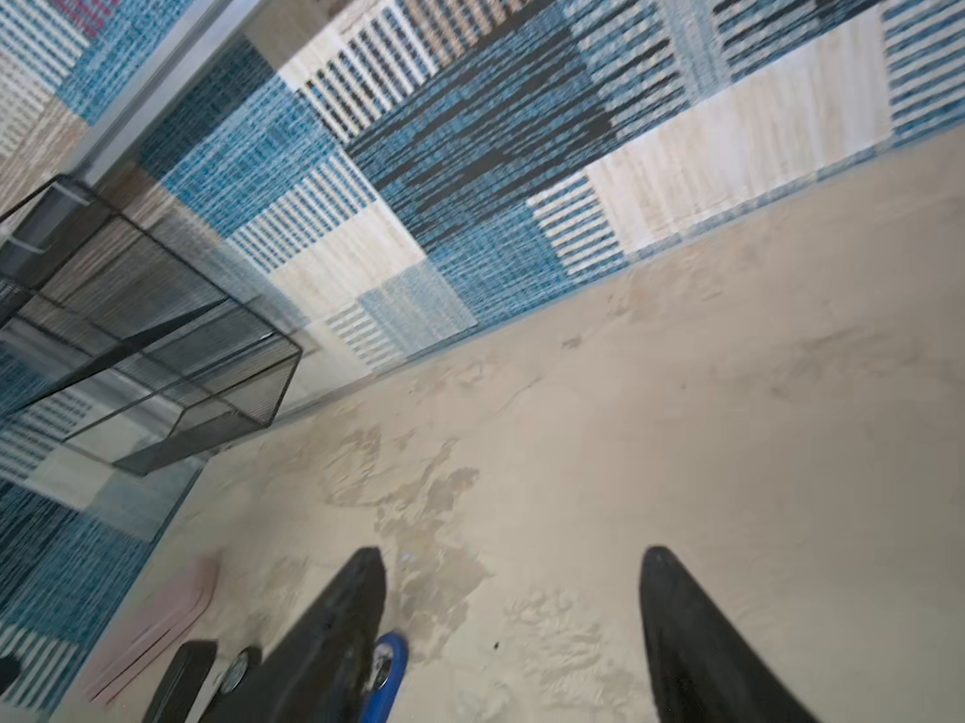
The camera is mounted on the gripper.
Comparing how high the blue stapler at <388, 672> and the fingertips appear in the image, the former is lower.
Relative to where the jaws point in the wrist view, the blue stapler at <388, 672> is 274 millimeters down.
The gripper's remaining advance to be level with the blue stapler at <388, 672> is 122 millimeters.
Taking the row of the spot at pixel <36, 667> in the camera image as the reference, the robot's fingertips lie above it.
